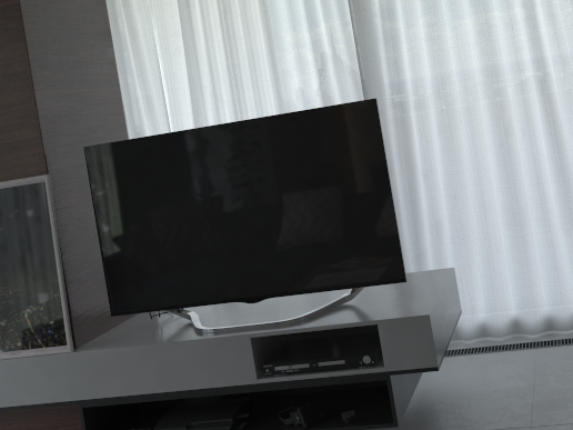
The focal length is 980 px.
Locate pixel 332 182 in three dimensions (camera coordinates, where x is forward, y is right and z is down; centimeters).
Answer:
(376, 18, -12)

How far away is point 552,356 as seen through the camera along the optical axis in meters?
4.56

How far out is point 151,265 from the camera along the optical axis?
13.2 ft

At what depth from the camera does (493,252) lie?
16.2 feet

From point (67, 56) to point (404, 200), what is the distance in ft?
6.12

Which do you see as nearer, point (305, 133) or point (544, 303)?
point (305, 133)

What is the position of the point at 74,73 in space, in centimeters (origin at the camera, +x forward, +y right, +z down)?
(422, -92, -61)

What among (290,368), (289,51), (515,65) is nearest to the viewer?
(290,368)

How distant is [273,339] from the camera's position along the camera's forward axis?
157 inches

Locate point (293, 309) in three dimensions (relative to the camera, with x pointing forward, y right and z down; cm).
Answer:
(403, 3, 38)

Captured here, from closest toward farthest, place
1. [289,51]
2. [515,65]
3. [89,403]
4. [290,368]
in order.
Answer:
[290,368], [89,403], [515,65], [289,51]

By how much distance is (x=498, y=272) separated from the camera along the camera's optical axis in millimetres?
4958

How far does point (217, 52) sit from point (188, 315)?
1.70m

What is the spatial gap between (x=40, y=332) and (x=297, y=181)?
1.19m

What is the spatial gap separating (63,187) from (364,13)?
1.85 metres

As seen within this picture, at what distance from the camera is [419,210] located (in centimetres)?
504

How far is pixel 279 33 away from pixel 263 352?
6.41 feet

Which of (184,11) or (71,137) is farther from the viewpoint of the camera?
(184,11)

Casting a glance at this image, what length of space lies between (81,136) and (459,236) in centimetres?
195

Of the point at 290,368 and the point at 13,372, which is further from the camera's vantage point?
the point at 13,372

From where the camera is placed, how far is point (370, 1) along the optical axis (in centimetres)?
496

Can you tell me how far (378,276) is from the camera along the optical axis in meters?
3.76

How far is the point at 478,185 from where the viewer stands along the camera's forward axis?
492 centimetres
